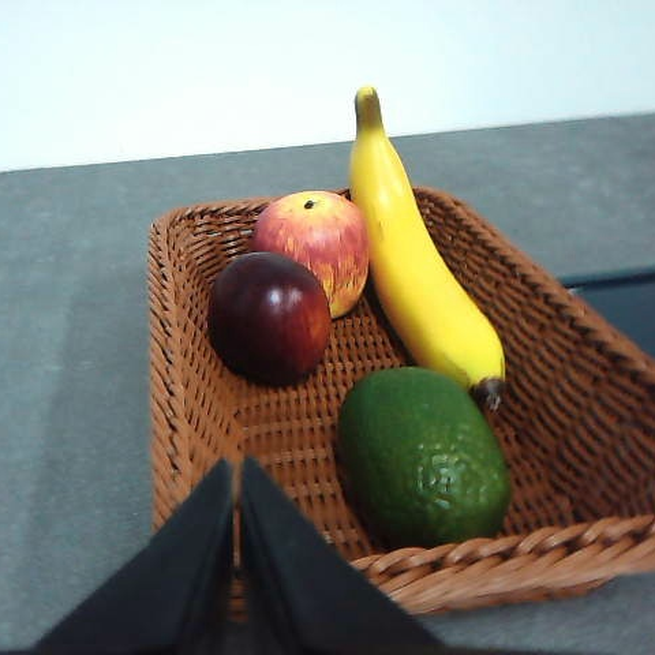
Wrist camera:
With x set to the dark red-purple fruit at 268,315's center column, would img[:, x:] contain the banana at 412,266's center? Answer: yes
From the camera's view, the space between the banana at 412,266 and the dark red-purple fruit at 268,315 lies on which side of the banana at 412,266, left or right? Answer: left
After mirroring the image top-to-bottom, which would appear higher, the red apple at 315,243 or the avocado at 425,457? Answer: the avocado
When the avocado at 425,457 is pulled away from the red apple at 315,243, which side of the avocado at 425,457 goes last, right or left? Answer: left
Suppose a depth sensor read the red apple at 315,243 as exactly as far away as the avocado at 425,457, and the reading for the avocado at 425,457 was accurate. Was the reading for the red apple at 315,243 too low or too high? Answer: too low
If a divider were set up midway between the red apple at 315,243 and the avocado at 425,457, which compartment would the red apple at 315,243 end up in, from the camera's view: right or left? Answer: left
